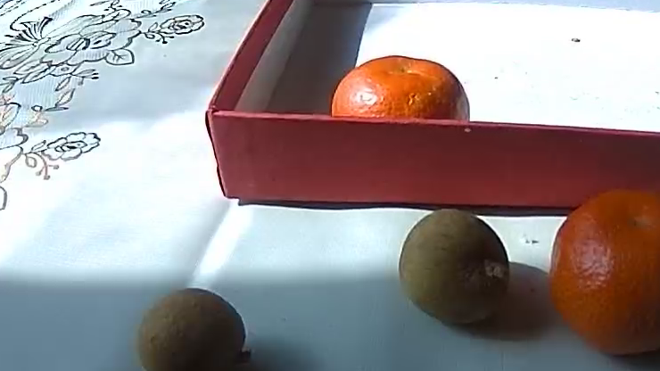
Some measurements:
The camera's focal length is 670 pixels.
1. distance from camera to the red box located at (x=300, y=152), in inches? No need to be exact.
8 inches
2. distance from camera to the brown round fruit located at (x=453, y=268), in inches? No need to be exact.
7 inches
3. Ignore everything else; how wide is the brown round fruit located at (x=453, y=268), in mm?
30 millimeters
